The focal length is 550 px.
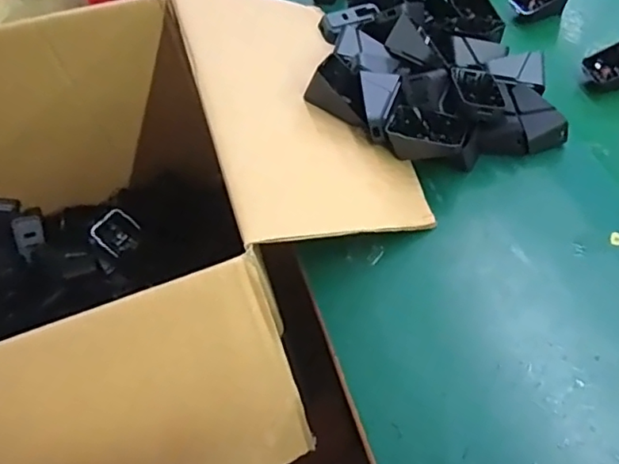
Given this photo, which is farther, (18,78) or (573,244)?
(18,78)

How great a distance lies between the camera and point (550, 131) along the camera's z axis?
19.16 inches

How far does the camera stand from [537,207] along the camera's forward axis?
1.582 feet

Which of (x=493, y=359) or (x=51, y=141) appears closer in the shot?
(x=493, y=359)

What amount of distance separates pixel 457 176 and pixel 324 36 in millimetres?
229

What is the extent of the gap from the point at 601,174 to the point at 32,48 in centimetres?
58.5

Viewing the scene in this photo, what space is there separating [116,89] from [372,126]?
0.34m

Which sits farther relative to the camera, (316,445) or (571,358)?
(316,445)

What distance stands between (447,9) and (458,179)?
0.766 ft

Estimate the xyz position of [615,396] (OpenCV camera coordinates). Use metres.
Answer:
(0.224, 0.119, 0.387)

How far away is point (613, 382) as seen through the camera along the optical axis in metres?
0.39

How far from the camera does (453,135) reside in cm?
47.5

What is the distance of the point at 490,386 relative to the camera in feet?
1.37

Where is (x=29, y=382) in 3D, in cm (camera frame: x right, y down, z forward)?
(-17.7, 9.5, 40.0)

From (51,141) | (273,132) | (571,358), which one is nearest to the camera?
(571,358)

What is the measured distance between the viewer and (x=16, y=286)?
74.9 cm

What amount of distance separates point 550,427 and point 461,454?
0.217 feet

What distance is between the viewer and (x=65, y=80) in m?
0.64

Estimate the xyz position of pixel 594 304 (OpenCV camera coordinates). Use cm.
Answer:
(22.9, 5.8, 42.3)

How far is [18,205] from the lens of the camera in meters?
0.79

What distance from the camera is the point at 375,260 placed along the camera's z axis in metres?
0.48

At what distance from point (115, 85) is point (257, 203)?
0.31 metres

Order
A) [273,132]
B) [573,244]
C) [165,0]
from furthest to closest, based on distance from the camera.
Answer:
[165,0] > [273,132] > [573,244]
